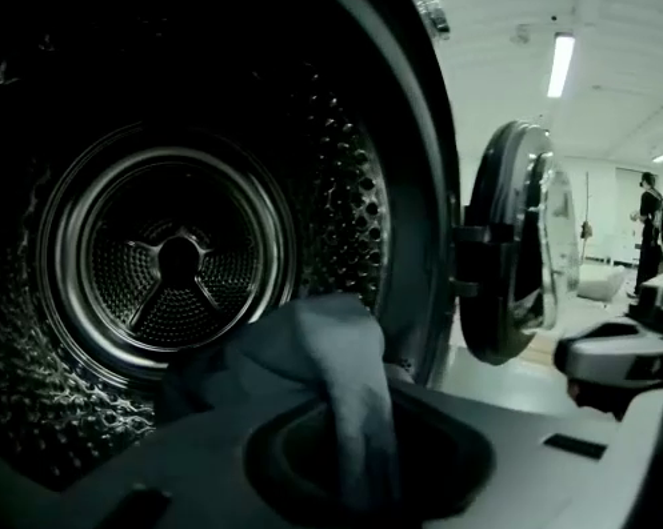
What's the distance from my viewpoint to pixel column 503, row 276? (in centimeters)
Answer:
19.2 cm.
Can you tell how far pixel column 259, row 313 is from the camera? (in centimeters)
Answer:
52.4 cm.
Need depth of pixel column 276, row 221 from the camera. (in centimeters)
Answer:
54.1 cm.
Tell me how far it is between pixel column 276, row 221 and pixel column 262, row 303. (in centimeters)
Answer:
22.3 cm.
How far is pixel column 291, row 249 from where the picture was taken? (in centimeters)
Answer:
57.1 cm.
Check which of pixel column 262, row 303 and pixel column 342, row 241 is farther from the camera.
Answer:
Pixel column 262, row 303.
How far into the scene is pixel column 358, row 180, counting from the camera? (in centimeters)
Answer:
36.5 cm.
How much distance lies between pixel column 358, row 180 and pixel column 342, row 241, point to point? (in centimeters)
Answer:
14.5 cm.
